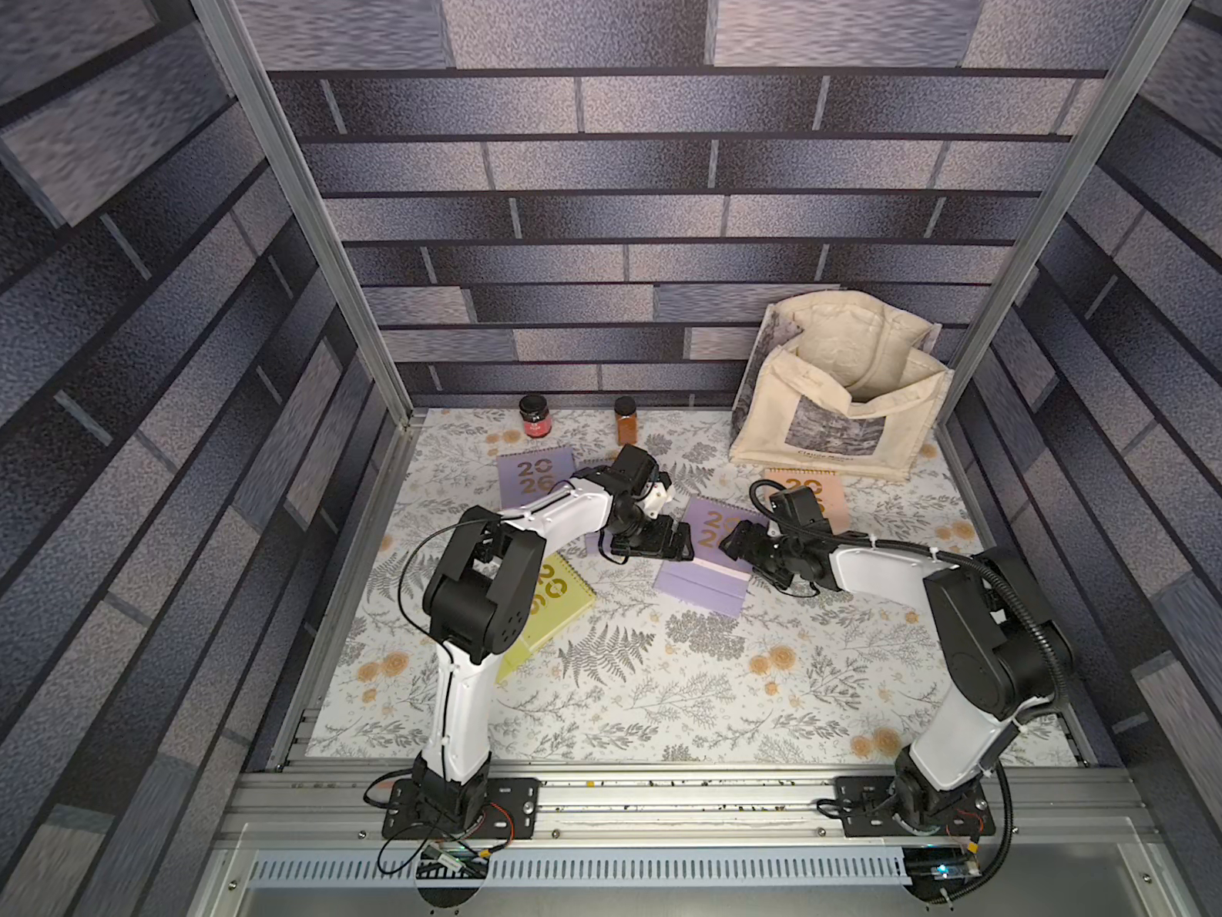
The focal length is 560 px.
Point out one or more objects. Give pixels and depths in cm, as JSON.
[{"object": "red-labelled dark jar", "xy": [535, 416], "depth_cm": 113.0}, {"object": "beige canvas tote bag", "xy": [853, 382], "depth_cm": 112.2}]
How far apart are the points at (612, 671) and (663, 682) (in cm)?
8.0
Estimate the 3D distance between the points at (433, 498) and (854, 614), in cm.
79.7
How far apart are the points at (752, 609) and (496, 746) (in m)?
0.450
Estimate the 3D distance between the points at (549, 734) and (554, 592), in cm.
22.0
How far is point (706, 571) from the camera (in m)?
0.986
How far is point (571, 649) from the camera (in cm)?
90.0
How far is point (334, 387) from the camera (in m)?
1.011
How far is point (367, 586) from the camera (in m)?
0.969
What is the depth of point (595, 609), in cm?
94.4
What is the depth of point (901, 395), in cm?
93.1
